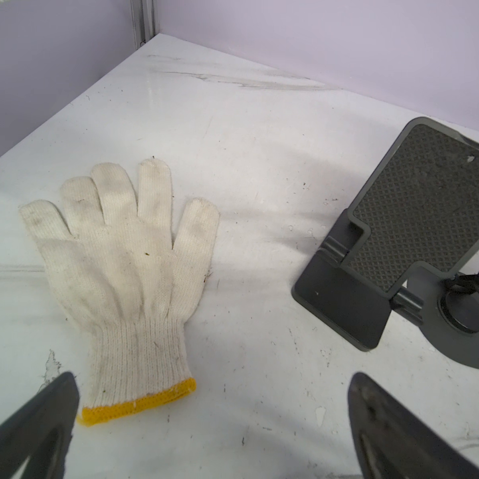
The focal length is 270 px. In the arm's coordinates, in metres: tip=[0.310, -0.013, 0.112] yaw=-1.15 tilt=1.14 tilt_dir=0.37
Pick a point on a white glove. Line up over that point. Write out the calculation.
White glove: pixel (125, 266)
Spot straight below the gripper: (202, 419)
Offset right in the picture ≈ -0.063 m
Offset up in the picture ≈ 0.094 m
Picture right, in the arm's axes = (cos(yaw), sin(yaw)) = (cos(-1.15), sin(-1.15)) = (0.408, -0.913)
Picture up, in the arm's axes = (-sin(yaw), cos(yaw)) = (0.913, 0.408)
Move = offset right × picture right + offset up × picture up = -0.063 × (0.408, -0.913) + 0.094 × (0.913, 0.408) = (0.060, 0.096) m
Goal = tip + move = (0.310, -0.013) + (0.060, 0.096) = (0.370, 0.083) m
Length of the move = √(0.060² + 0.096²) = 0.113 m
Lined up already (within 0.02 m)? 0.113 ≥ 0.02, so no
